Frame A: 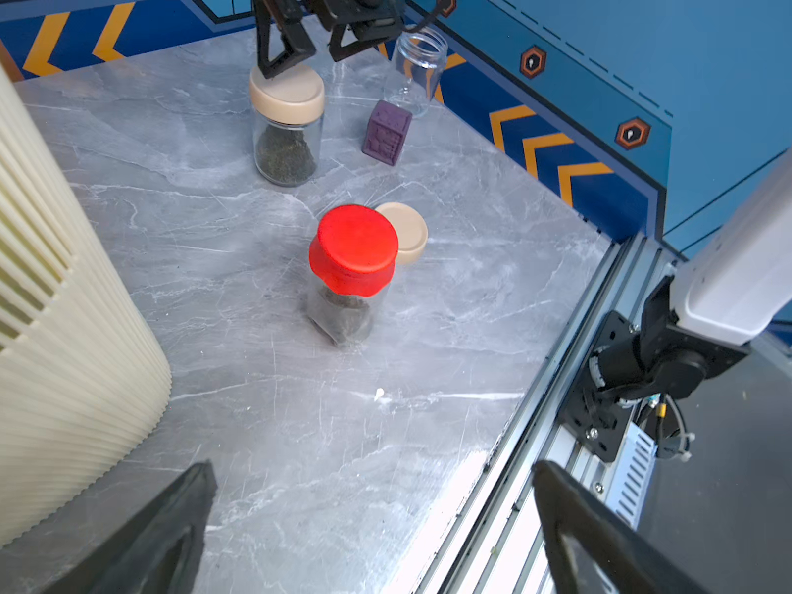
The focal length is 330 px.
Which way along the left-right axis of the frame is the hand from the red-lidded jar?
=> Right
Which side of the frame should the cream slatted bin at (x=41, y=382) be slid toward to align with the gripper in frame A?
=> Right
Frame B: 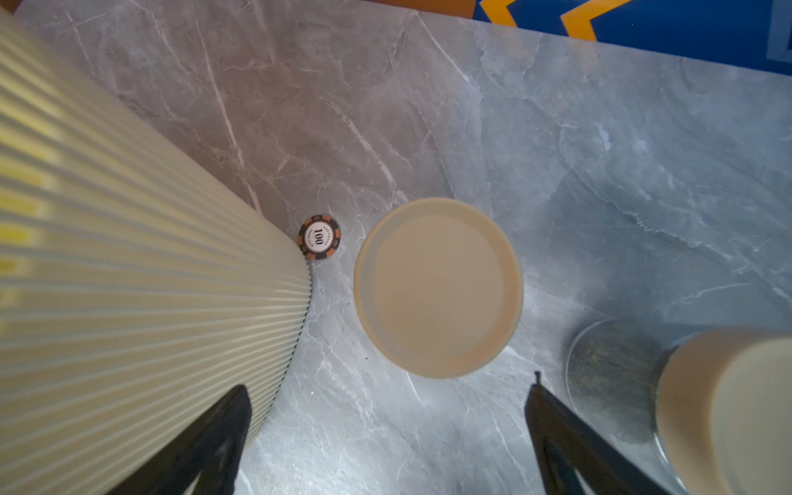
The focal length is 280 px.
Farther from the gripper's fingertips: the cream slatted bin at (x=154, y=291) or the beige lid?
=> The cream slatted bin
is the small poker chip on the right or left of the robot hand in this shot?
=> Left
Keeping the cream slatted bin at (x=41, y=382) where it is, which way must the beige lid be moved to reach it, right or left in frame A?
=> Left
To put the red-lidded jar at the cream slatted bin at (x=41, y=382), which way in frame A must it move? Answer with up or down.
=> Down
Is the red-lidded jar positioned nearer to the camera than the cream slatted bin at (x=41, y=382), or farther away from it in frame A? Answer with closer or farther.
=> Farther
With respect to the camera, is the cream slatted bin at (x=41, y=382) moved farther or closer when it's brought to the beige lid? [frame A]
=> Farther
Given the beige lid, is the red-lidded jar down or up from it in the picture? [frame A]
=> Down
